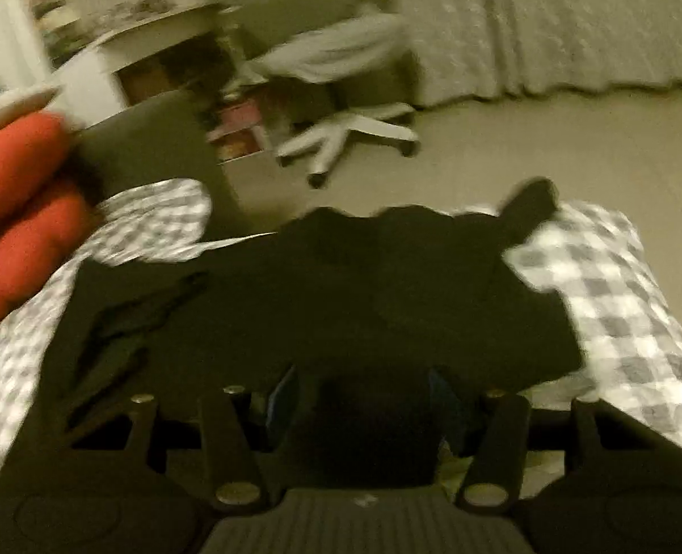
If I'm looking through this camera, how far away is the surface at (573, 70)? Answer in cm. about 128.8 centimeters
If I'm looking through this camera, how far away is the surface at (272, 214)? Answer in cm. about 126.4 centimeters
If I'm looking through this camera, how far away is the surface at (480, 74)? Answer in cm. about 144.5 centimeters
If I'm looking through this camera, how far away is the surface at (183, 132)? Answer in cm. about 64.3 centimeters
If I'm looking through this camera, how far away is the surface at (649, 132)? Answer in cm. about 105.5 centimeters
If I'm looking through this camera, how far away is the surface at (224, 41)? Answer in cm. about 124.7 centimeters
